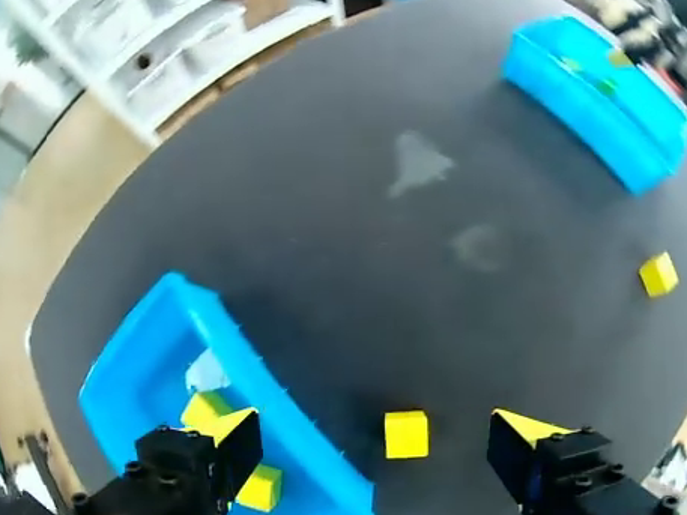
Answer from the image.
Is the spot at (441, 83) or is the spot at (441, 325) the farther one from the camera?
The spot at (441, 83)
How far is the spot at (471, 218) from me, looking through this camera?
26.1 cm
which one closer to camera, the spot at (469, 481) or the spot at (209, 475)?
The spot at (209, 475)
From this vantage point, how far off is the spot at (558, 328)?
22.3 cm
If I'm looking through this camera, how far away is the spot at (284, 155)?
30.5 cm
How much distance lies between the spot at (471, 218) and the spot at (469, 481), point to point?
22.8 cm
